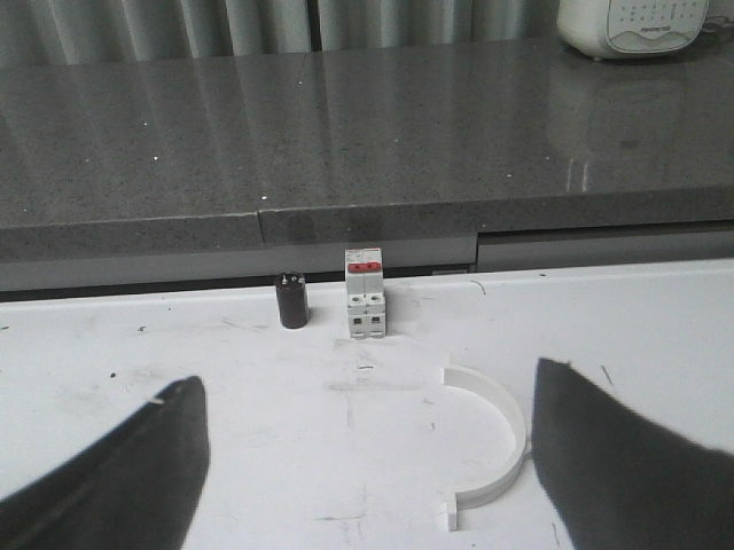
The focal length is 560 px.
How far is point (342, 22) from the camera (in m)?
1.071
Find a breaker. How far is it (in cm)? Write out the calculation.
Pixel: (362, 262)
Edge pixels: (362, 248), (368, 336)
Size in pixels = √((368 − 362)² + (336 − 248)²) = 88 px
True size ≈ 8.4 cm
Depth = focal length × true size ÷ size in pixels = 560 × 8.4 ÷ 88 = 53.5 cm
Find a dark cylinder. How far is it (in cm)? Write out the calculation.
Pixel: (289, 283)
Edge pixels: (288, 273), (295, 328)
Size in pixels = √((295 − 288)² + (328 − 273)²) = 55 px
True size ≈ 5.6 cm
Depth = focal length × true size ÷ size in pixels = 560 × 5.6 ÷ 55 = 57.0 cm
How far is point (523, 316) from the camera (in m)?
0.558
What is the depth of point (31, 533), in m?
0.065
